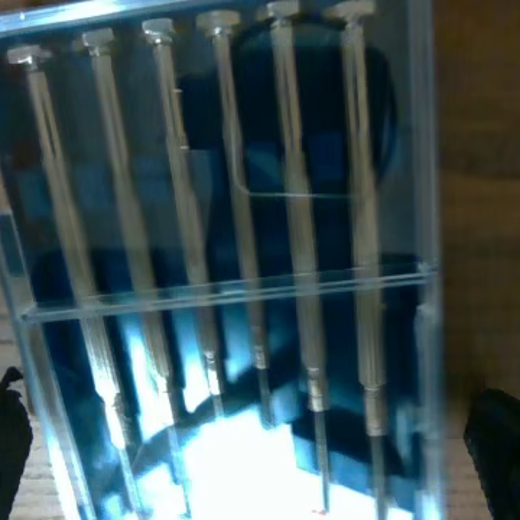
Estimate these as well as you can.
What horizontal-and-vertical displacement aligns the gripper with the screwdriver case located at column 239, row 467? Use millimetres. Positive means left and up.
(1, -11)
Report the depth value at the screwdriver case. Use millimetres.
100
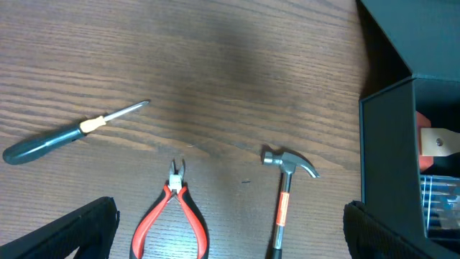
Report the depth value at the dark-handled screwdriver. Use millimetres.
231
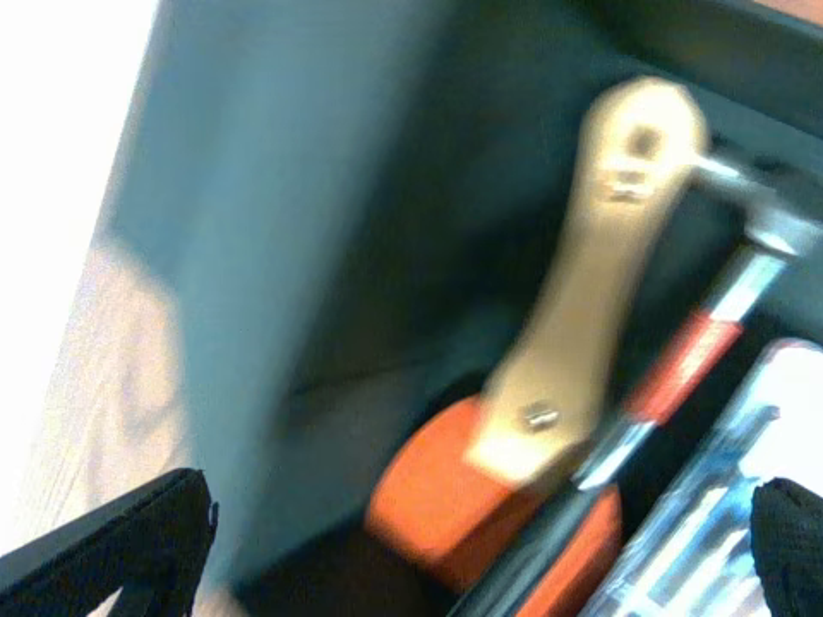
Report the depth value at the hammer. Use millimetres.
139
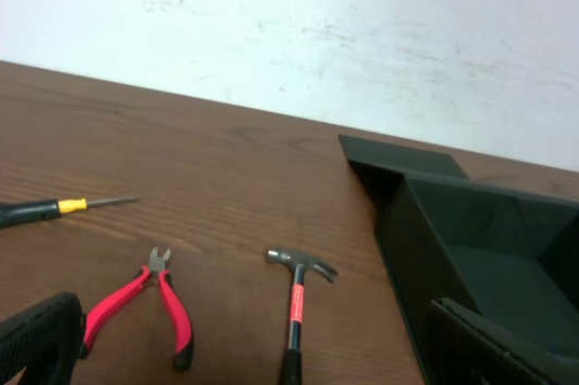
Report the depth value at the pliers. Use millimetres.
255
